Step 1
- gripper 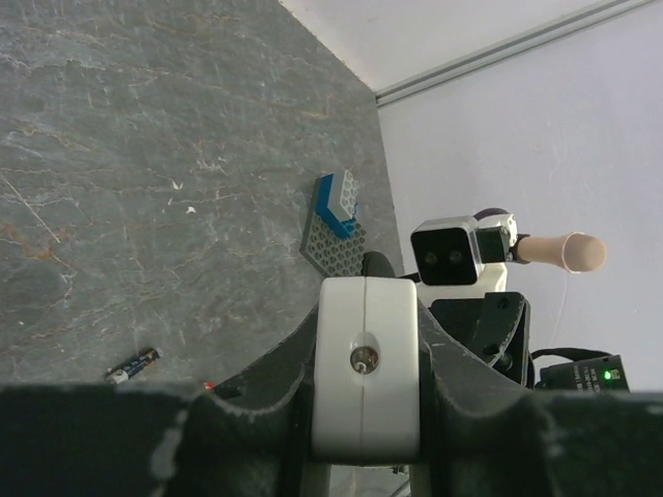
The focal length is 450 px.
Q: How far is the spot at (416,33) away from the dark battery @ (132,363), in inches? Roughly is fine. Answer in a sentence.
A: The distance is about 28 inches.
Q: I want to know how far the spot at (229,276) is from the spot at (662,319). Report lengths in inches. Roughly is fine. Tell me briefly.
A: About 26 inches apart.
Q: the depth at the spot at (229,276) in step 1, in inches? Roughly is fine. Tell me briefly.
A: Around 17 inches.
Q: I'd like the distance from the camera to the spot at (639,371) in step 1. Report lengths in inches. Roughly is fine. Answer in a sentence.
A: Its depth is about 26 inches.
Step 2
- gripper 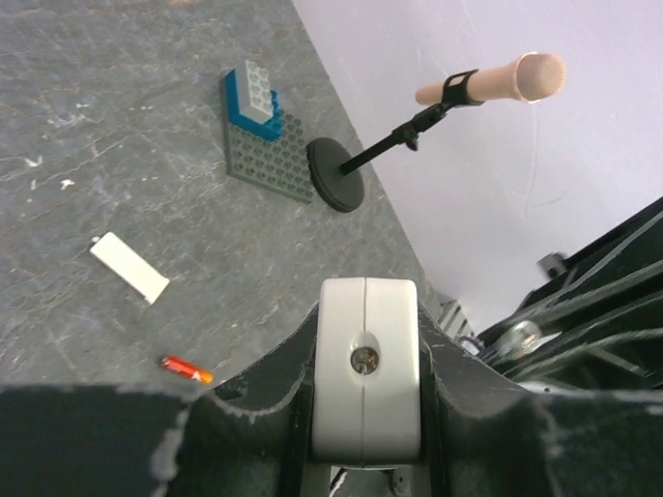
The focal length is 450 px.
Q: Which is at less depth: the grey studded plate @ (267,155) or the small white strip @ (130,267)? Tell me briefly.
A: the small white strip
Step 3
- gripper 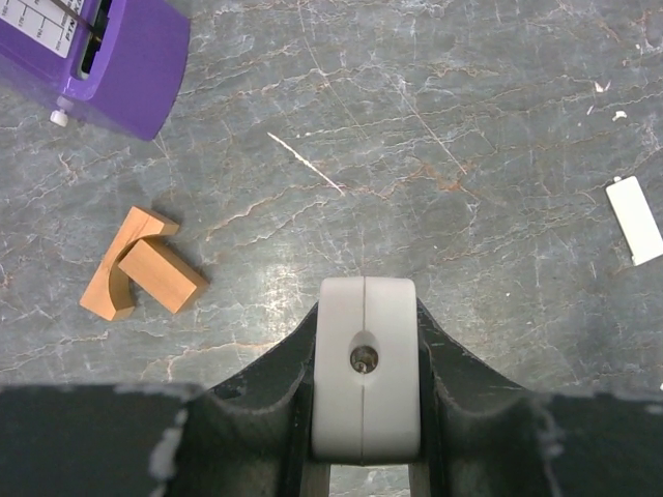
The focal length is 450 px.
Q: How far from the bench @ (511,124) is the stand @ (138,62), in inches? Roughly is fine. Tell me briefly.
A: Just about 10 inches.
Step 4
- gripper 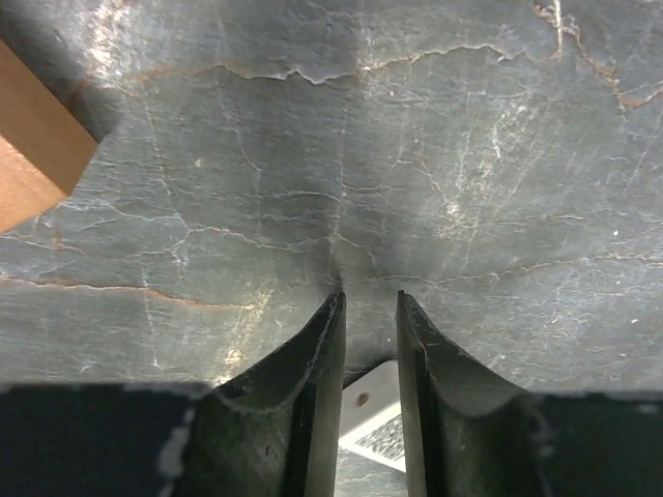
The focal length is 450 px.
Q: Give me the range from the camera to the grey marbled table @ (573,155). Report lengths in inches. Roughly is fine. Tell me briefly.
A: Approximately 5 inches.
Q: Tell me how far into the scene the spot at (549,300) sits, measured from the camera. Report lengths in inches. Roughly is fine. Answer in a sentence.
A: I'd estimate 7 inches.
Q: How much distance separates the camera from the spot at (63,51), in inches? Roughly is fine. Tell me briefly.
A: 4 inches, roughly.
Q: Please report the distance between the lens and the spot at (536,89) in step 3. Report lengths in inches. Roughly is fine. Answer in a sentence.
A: That's 12 inches.
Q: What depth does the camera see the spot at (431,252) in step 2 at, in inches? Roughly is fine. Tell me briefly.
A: About 33 inches from the camera.
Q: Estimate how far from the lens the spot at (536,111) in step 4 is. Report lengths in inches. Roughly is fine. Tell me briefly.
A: Depth: 5 inches.
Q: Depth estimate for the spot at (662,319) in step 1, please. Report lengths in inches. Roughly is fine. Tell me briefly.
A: 26 inches from the camera.
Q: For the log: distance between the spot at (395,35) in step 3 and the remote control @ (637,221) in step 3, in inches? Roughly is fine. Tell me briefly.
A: 9 inches or so.
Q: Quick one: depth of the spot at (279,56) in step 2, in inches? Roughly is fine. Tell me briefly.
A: Close to 26 inches.
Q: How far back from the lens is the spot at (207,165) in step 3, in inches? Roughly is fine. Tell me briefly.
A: 13 inches.
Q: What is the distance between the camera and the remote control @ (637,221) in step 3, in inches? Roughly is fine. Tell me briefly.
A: Depth: 12 inches.
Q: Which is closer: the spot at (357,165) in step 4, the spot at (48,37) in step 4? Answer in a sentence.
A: That would be the spot at (48,37) in step 4.
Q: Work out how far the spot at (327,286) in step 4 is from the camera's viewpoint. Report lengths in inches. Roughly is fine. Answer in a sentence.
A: I'd say 6 inches.
